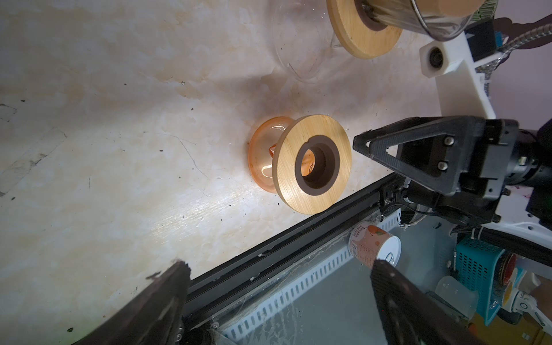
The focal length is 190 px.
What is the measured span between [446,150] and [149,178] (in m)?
0.305

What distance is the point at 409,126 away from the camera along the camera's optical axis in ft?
0.718

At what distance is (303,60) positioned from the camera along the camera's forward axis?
28.9 centimetres

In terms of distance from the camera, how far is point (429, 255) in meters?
0.590

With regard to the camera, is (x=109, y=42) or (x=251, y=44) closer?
(x=109, y=42)

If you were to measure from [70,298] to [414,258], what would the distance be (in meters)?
0.706

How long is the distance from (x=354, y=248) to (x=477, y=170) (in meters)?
0.266

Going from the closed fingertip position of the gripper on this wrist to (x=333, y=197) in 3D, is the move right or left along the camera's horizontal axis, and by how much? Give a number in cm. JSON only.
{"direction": "right", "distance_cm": 6.3}

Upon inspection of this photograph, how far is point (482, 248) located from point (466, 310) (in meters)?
0.189

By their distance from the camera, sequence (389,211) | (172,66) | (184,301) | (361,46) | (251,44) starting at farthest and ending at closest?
(389,211)
(251,44)
(172,66)
(361,46)
(184,301)

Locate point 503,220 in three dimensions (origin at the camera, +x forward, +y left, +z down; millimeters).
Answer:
(305, -354, 84)

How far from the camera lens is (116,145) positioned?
0.202 m

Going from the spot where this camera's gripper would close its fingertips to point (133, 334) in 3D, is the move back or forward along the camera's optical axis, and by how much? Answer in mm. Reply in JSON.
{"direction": "back", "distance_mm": 33}

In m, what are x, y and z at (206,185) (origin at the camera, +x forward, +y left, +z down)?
(0.251, 0.094, 0.026)

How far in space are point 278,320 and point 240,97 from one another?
35.5 centimetres

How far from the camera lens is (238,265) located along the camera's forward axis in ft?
0.953

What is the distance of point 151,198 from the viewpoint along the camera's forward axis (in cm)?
22.4

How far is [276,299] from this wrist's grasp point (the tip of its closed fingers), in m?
0.290

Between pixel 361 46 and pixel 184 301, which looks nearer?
pixel 184 301

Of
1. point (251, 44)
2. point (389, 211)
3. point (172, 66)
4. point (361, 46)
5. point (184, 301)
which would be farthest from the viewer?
point (389, 211)

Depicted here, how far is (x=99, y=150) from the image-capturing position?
19.6 centimetres

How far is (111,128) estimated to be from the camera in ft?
0.647

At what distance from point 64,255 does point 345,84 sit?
420 mm

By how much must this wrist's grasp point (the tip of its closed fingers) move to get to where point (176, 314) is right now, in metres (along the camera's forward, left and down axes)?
(-0.008, 0.045, 0.011)

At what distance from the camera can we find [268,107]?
275 millimetres

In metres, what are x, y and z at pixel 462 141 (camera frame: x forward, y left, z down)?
(0.168, -0.159, -0.019)

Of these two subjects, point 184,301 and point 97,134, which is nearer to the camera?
point 184,301
